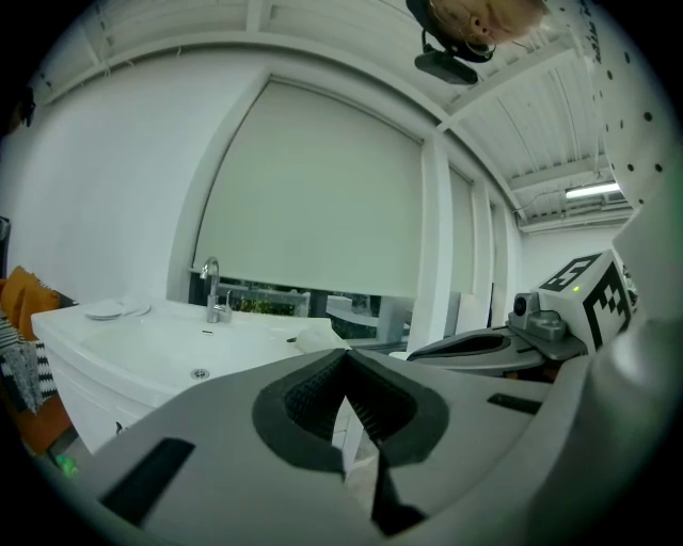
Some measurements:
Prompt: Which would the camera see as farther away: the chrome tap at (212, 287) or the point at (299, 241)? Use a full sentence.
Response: Of the chrome tap at (212, 287) and the point at (299, 241), the camera is farther from the point at (299, 241).

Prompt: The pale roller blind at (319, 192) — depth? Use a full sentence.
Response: In this image, the depth of the pale roller blind at (319, 192) is roughly 944 mm.

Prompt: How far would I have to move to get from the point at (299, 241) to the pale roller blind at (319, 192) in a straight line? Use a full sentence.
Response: The pale roller blind at (319, 192) lies at a distance from the point at (299, 241) of about 344 mm.

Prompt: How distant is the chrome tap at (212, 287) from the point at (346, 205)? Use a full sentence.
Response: A string stretched from the point at (346, 205) to the chrome tap at (212, 287) would measure 877 mm.

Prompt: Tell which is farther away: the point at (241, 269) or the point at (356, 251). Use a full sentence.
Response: Between the point at (241, 269) and the point at (356, 251), the object deeper in the scene is the point at (356, 251).

